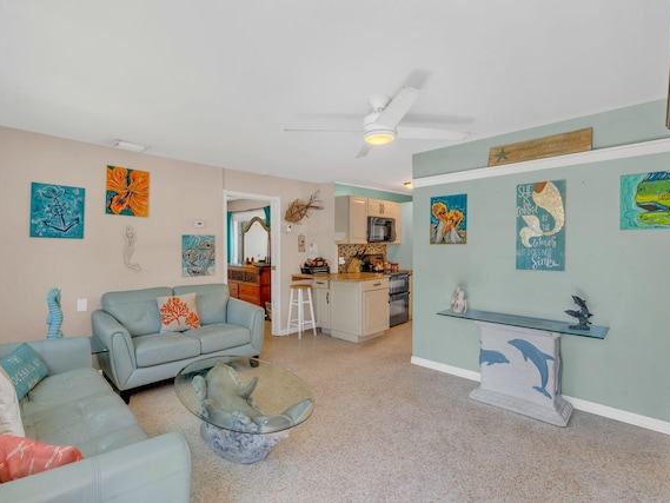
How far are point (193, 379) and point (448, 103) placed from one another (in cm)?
265

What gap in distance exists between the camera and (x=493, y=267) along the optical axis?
10.9 ft

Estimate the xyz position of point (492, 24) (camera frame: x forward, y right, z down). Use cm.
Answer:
(166, 75, -108)

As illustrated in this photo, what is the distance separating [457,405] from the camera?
115 inches

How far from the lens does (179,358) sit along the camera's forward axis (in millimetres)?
3198

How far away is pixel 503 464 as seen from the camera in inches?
84.0

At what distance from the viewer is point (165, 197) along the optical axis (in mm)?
4055

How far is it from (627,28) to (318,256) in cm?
447

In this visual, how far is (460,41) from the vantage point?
180 cm

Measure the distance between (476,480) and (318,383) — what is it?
1699 mm

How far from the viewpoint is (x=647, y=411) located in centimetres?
256

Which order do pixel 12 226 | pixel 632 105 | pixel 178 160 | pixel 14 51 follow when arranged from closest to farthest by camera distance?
pixel 14 51 → pixel 632 105 → pixel 12 226 → pixel 178 160

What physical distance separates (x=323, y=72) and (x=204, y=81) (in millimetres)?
769

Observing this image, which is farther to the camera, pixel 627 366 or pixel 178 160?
pixel 178 160

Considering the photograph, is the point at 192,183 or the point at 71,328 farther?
the point at 192,183

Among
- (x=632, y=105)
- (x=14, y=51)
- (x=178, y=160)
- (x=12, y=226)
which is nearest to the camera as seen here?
(x=14, y=51)

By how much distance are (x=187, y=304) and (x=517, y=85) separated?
351cm

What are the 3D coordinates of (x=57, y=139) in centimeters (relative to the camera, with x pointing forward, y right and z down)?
(332, -263, -106)

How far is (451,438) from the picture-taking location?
242cm

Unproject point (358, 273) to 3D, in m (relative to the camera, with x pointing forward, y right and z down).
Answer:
(5.55, 0.37, 0.35)

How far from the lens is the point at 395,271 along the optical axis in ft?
20.1

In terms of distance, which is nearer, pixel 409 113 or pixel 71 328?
pixel 409 113

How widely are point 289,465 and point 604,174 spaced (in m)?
3.10
